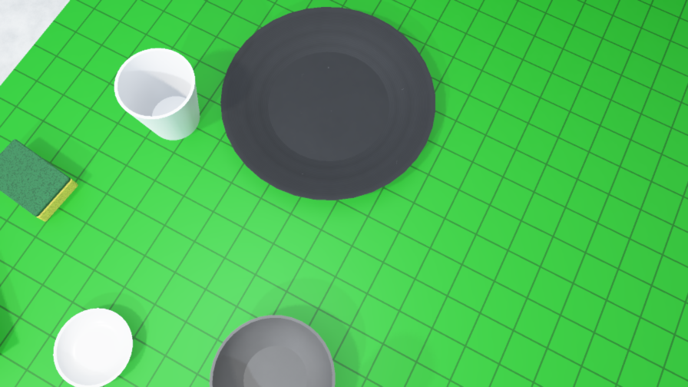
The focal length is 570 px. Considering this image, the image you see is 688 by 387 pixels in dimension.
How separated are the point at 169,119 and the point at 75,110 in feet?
0.55

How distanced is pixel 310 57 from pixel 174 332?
0.38 metres

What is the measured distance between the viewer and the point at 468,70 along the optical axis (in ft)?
2.45

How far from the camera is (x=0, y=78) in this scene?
1.50 m

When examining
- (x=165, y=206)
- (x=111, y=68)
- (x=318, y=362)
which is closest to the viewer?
(x=318, y=362)

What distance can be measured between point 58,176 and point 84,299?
0.478ft

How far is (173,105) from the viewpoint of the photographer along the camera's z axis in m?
0.71

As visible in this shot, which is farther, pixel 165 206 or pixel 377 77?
pixel 377 77

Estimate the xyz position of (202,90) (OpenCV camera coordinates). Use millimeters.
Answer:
(-181, -131, 726)

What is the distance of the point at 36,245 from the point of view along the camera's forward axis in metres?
0.66

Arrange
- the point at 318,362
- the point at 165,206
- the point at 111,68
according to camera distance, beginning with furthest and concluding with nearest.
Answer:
1. the point at 111,68
2. the point at 165,206
3. the point at 318,362

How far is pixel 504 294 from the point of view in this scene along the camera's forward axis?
65.6 cm

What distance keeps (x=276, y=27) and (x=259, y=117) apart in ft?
0.41

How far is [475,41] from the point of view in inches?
29.90

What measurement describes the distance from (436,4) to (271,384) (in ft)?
1.74

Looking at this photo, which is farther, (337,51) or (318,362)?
(337,51)

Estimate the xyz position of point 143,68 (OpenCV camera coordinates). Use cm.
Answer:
(-23.3, -14.4, 65.9)

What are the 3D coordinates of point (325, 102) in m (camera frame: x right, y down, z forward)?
(-0.023, -0.115, 0.721)

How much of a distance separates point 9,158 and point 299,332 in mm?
393

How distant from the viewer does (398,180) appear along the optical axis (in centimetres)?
69.6

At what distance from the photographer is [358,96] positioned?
725 millimetres

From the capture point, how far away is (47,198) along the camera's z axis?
64.9 cm
